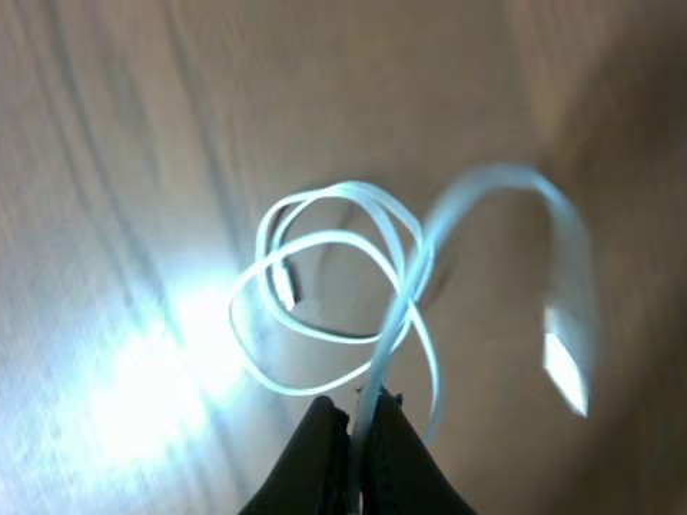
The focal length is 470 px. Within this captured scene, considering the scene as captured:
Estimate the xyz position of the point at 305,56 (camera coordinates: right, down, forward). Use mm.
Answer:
(-21, -114, 264)

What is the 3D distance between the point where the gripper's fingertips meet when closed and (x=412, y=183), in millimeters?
191

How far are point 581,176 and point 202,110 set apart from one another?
0.722 feet

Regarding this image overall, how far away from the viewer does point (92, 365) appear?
295 mm

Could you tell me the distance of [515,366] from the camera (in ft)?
0.891

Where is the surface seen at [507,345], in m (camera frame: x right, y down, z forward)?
(0.096, 0.052, 0.271)

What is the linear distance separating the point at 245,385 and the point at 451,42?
0.769ft

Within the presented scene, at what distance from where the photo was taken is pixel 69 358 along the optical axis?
0.296 m

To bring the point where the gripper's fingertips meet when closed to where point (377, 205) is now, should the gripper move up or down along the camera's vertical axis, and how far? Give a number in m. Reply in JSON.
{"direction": "up", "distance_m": 0.064}

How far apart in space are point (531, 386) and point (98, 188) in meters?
0.286

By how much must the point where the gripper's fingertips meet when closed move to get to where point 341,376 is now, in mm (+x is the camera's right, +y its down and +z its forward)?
(-2, 38, 186)

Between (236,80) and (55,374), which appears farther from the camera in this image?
(55,374)

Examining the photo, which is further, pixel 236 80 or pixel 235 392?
pixel 235 392

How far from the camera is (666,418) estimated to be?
0.267m

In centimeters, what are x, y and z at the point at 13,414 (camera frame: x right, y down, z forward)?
(-21.6, 10.2, 30.4)

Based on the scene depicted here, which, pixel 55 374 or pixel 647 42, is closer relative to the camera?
pixel 647 42

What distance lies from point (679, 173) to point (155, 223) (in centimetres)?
30.2

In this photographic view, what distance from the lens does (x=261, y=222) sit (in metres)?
0.276

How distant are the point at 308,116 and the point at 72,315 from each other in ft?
0.631

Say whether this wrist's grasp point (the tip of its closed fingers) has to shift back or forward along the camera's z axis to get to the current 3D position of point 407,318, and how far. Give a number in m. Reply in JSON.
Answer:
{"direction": "forward", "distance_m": 0.178}

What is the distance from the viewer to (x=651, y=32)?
0.246m

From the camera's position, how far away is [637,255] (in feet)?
0.849

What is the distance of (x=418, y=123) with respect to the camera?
0.860ft

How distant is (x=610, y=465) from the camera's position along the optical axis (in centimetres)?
27.3

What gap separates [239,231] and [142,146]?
0.252 ft
